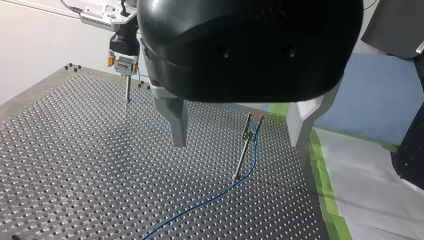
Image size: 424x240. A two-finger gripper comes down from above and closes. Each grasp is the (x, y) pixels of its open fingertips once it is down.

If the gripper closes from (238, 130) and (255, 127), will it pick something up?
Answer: Yes

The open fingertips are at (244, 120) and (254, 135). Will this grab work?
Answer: Yes

